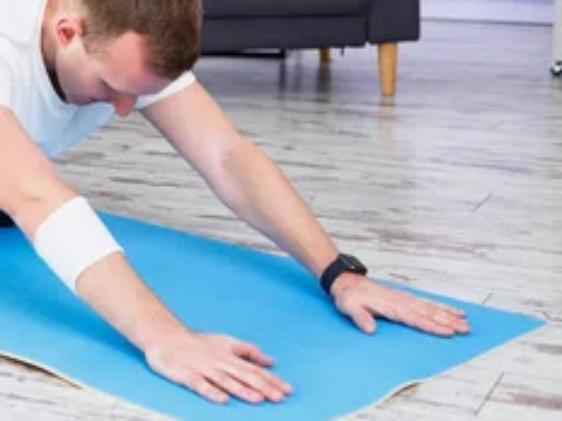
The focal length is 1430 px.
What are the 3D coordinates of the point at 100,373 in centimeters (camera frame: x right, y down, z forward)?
(-22, 20, 178)

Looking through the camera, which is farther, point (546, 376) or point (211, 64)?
point (211, 64)

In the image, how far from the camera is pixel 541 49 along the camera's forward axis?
505 cm

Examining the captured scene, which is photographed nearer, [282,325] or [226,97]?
[282,325]

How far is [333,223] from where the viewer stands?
2.62m

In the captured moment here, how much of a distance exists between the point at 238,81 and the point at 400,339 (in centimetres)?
240

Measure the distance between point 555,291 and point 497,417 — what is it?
1.78 ft

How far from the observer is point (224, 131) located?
2.07 metres

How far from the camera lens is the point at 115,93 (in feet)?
5.85

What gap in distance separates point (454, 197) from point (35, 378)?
1258mm

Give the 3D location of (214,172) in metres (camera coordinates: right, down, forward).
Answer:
(-0.10, -0.05, 2.08)

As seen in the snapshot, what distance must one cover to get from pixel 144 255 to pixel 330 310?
406mm

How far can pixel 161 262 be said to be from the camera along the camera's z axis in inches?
90.3

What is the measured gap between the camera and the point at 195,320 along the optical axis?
201 cm

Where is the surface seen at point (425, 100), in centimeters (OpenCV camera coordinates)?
(39, -30, 399)

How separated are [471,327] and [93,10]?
703mm

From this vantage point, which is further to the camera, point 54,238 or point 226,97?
point 226,97

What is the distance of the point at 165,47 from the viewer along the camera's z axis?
5.51 feet

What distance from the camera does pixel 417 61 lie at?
4.75 metres

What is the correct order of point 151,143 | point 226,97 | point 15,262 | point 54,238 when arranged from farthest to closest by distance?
point 226,97
point 151,143
point 15,262
point 54,238

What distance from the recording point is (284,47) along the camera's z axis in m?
3.88

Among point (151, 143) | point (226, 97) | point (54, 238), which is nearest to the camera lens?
point (54, 238)

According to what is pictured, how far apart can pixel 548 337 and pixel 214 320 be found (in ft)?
1.49
